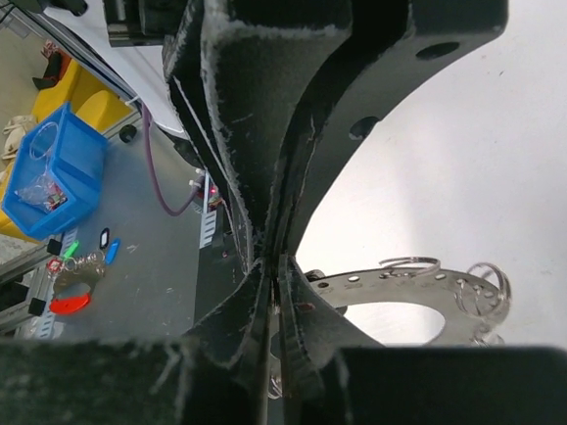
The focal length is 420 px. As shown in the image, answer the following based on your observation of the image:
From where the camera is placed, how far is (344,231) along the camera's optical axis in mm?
471

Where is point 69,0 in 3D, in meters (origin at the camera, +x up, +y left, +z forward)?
(0.173, 0.175, 0.341)

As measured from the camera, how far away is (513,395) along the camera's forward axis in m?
0.031

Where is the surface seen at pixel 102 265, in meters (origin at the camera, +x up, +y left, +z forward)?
(-0.090, 0.307, 0.709)

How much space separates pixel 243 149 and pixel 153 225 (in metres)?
0.616

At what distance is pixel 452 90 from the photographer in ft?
1.574

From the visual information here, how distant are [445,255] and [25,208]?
790 mm

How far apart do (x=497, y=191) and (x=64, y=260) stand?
2.421 feet

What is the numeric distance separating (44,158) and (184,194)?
0.406 metres

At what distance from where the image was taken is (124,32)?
4.86 inches

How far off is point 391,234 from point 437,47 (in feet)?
1.211

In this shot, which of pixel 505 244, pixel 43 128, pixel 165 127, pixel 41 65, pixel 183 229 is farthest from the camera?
pixel 41 65

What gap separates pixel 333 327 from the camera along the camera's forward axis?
84 mm

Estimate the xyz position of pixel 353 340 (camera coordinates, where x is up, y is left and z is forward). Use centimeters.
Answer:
(-2.3, -1.3, 7.7)

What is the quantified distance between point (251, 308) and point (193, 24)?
0.203 ft

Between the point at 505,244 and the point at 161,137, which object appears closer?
the point at 505,244

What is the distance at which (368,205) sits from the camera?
47.0 centimetres

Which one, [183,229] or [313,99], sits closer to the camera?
[313,99]

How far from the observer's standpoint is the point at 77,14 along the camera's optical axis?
35.5cm

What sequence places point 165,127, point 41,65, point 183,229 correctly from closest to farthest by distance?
1. point 165,127
2. point 183,229
3. point 41,65

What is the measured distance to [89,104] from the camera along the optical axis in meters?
2.492

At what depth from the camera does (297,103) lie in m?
0.090

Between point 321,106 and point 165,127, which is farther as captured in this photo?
point 165,127
